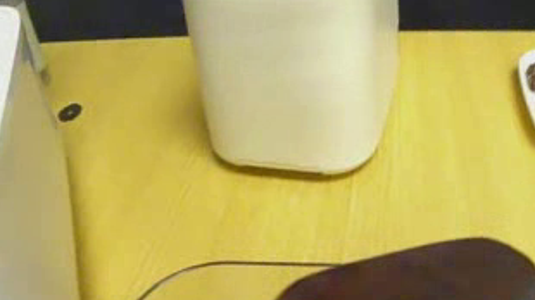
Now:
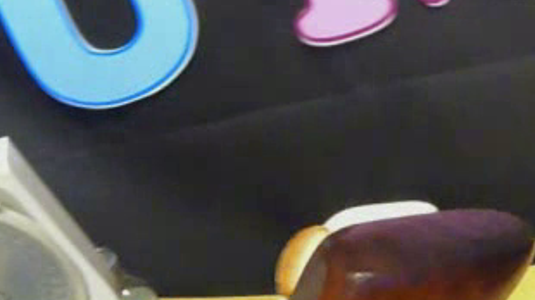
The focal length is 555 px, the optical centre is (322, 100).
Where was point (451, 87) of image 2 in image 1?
out of view
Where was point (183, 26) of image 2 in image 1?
out of view
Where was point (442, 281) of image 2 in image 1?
on the gripper
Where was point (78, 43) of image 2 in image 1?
out of view
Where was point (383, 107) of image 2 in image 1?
out of view
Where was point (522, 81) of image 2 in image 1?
out of view
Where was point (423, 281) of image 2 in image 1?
on the gripper
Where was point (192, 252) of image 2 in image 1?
out of view
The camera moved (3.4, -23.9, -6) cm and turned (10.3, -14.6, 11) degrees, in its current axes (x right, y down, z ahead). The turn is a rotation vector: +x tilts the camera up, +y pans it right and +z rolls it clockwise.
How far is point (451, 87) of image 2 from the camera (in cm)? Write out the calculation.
Match in image 1: out of view, so can't triangulate
Estimated depth ≈ 62.6 cm
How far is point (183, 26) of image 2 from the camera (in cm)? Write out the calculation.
Match in image 1: out of view, so can't triangulate
Estimated depth ≈ 64.6 cm
